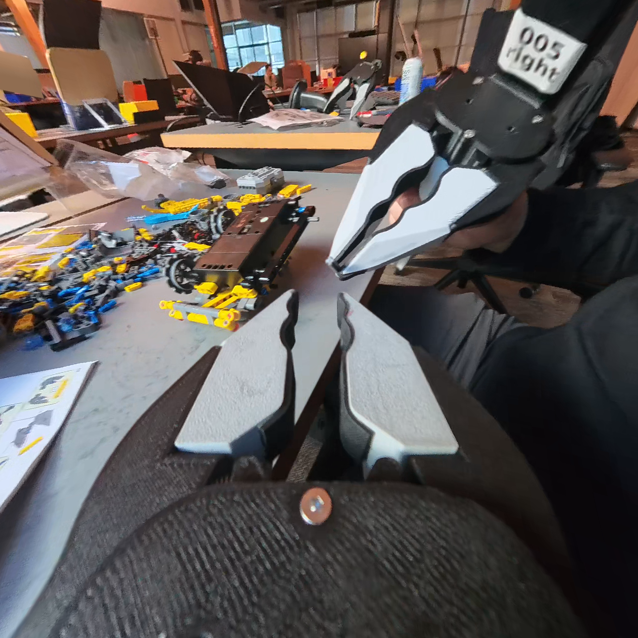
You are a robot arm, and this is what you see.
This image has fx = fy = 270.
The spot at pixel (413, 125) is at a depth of 16.5 centimeters.
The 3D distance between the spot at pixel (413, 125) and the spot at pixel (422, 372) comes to 16.0 centimeters.
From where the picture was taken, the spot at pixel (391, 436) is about 6.6 centimeters away.
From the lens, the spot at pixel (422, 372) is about 8.3 centimeters away.
